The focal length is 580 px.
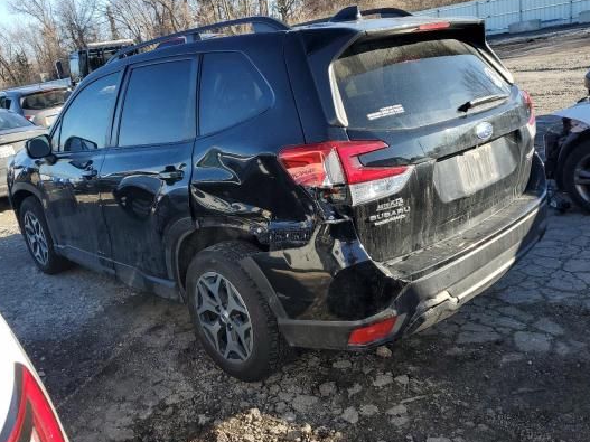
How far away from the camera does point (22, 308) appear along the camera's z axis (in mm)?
4868

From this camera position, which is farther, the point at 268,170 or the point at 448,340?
the point at 448,340

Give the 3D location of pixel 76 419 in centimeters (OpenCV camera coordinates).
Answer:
(-120, 109, 319)

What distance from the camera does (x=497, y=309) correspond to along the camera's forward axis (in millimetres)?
3711

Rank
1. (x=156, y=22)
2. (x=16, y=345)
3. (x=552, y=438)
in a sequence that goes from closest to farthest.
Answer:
(x=16, y=345) → (x=552, y=438) → (x=156, y=22)

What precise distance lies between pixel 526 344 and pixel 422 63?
5.48 ft

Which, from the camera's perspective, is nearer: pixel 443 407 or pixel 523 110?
pixel 443 407

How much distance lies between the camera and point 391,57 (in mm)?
2855

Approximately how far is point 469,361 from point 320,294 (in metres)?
1.09

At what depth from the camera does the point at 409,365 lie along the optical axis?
321 centimetres

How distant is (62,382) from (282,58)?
2411mm

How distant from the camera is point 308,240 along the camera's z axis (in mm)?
2595

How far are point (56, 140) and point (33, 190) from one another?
2.13ft

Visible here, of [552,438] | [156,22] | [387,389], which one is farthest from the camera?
[156,22]

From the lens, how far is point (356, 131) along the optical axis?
2.56 m

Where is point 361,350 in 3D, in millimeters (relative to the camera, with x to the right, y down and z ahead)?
(302, 594, 2650)

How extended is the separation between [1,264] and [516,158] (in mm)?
5337

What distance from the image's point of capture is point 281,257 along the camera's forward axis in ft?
8.95

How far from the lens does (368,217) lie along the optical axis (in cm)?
252

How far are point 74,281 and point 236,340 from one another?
9.07 feet

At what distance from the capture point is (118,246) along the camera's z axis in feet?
13.3

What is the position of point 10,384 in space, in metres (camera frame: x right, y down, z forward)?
(-0.72, 0.41, 1.46)
